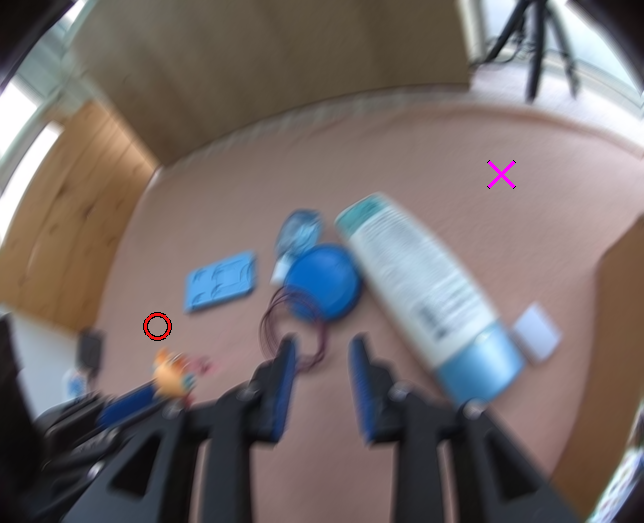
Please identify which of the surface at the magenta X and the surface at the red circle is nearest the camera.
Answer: surface at the magenta X
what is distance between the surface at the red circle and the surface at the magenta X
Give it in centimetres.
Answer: 37.4
